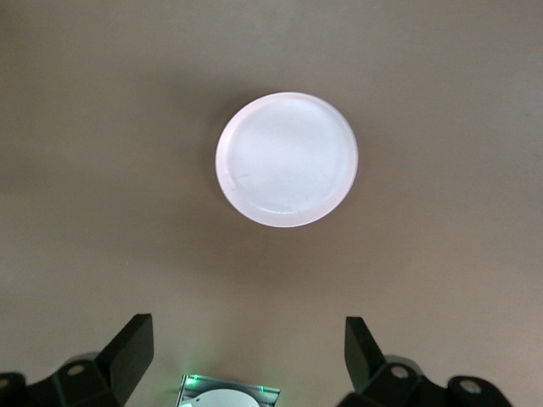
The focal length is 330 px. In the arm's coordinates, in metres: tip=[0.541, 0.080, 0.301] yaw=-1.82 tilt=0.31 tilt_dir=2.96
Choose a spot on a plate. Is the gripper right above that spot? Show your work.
Plate: at (287, 156)
Going straight down, the gripper lands at: (258, 156)
Offset right in the image ≈ 0.038 m
Offset up in the image ≈ -0.001 m
Image right, in the arm's axes = (cos(yaw), sin(yaw)) = (cos(-1.82), sin(-1.82)) = (-0.247, -0.969)
Image up, in the arm's axes = (-sin(yaw), cos(yaw)) = (0.969, -0.247)
Move = offset right * image right + offset up * image up = 0.038 * (-0.247, -0.969) + (-0.001) * (0.969, -0.247) = (-0.010, -0.037) m
New position = tip + move = (0.541, 0.080) + (-0.010, -0.037) = (0.531, 0.043) m
Distance to move = sqrt((-0.010)^2 + (-0.037)^2) = 0.038 m
Lined up (within 0.02 m)? 0.038 >= 0.02, so no
